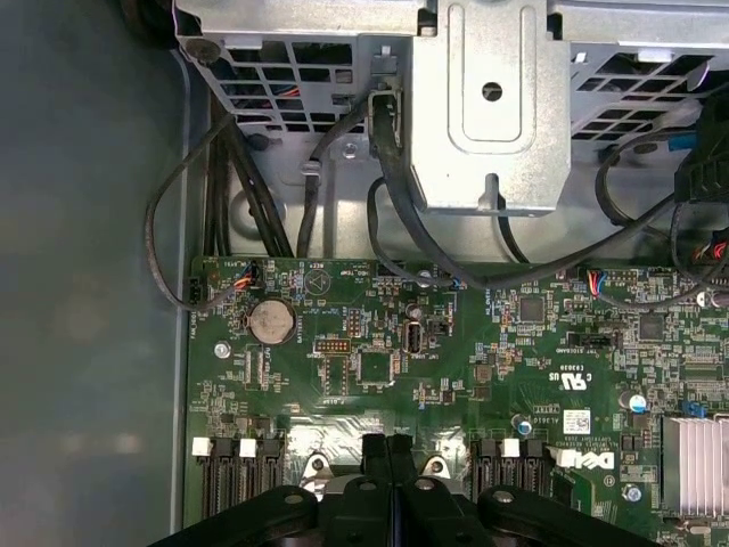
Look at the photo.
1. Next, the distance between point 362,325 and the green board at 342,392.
3 centimeters
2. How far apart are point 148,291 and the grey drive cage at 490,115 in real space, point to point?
14 centimeters
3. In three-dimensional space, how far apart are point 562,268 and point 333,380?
12 centimeters
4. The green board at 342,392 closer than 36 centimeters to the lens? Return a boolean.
true
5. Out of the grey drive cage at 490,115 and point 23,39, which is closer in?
point 23,39
